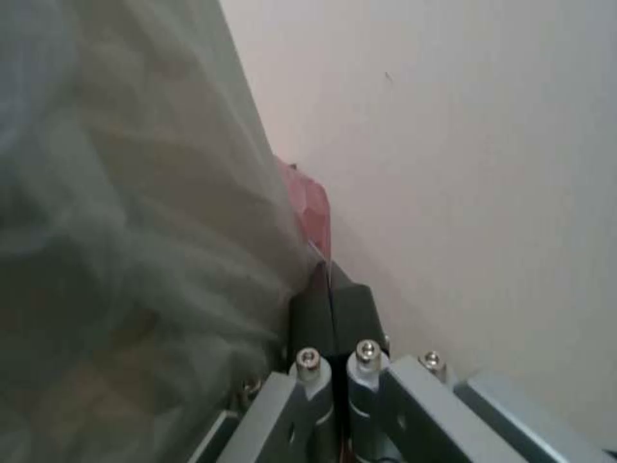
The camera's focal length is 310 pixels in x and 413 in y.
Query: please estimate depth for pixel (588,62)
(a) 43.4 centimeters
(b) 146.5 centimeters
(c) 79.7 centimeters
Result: (a)
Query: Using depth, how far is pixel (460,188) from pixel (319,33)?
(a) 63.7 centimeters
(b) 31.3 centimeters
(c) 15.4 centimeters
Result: (b)
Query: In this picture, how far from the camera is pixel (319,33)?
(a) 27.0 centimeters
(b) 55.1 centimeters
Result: (b)
